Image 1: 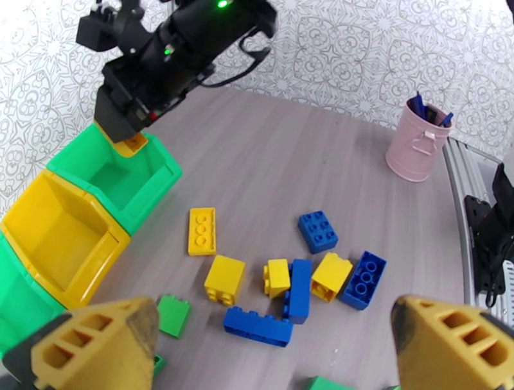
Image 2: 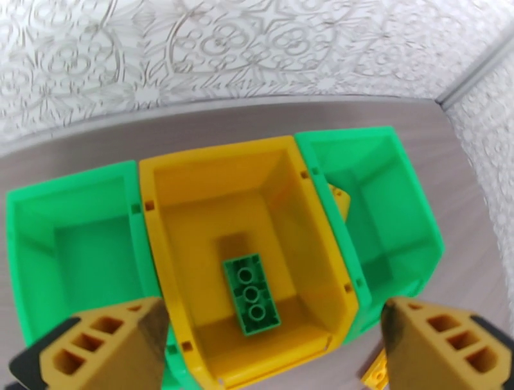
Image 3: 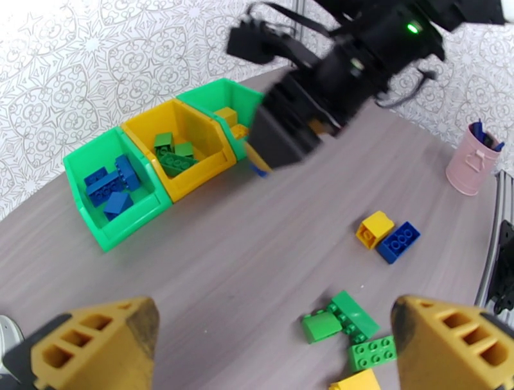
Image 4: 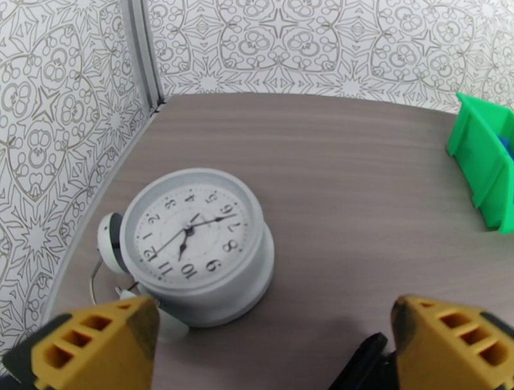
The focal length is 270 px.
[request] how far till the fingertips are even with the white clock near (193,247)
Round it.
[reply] About 7cm.
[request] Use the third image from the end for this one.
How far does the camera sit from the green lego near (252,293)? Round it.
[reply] About 21cm.
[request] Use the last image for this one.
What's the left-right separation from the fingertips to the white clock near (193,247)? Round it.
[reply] Left by 5cm.
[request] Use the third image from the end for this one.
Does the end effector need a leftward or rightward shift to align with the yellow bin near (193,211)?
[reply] Left.
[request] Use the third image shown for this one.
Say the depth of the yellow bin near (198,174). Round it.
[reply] About 38cm.
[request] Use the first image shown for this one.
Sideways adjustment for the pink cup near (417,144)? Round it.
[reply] Right by 23cm.
